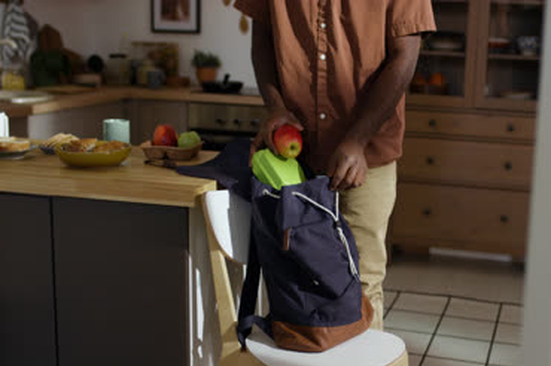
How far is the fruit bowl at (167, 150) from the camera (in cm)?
230.5
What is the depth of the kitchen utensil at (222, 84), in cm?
441.0
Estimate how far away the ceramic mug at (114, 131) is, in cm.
244.1
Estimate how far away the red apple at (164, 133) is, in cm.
233.0
